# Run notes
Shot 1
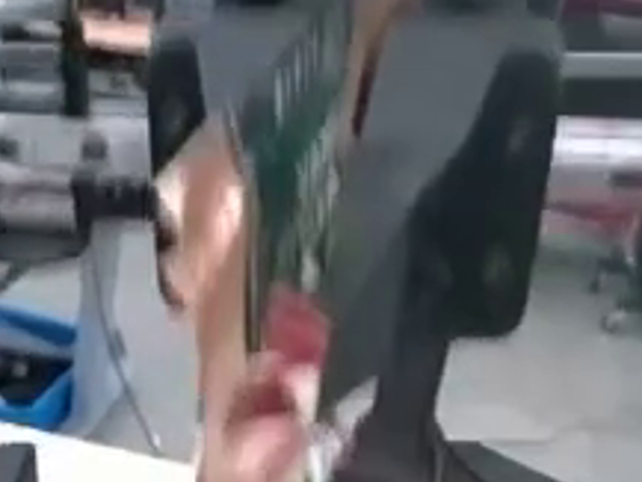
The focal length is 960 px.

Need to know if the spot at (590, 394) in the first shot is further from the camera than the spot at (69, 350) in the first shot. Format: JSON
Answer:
{"result": true}
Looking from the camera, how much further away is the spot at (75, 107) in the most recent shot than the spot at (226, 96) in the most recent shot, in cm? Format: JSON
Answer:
{"result_cm": 3.4}
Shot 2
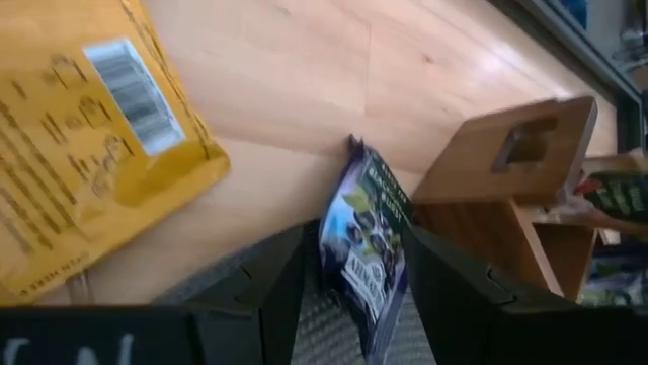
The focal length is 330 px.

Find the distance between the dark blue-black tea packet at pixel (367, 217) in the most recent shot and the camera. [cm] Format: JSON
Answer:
{"result_cm": 13.0}
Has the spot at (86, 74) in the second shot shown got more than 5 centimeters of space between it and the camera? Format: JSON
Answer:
{"result": true}
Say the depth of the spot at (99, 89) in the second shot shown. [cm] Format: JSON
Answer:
{"result_cm": 8.5}
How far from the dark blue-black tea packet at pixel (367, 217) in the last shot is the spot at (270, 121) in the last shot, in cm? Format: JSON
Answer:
{"result_cm": 5.3}
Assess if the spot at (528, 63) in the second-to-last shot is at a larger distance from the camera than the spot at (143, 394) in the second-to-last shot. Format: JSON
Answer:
{"result": false}
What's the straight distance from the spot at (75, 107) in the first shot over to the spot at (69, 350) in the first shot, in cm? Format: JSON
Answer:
{"result_cm": 248.2}
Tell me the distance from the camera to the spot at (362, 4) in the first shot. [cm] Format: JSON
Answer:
{"result_cm": 18.6}
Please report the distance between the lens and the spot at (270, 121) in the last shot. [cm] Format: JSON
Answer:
{"result_cm": 12.5}
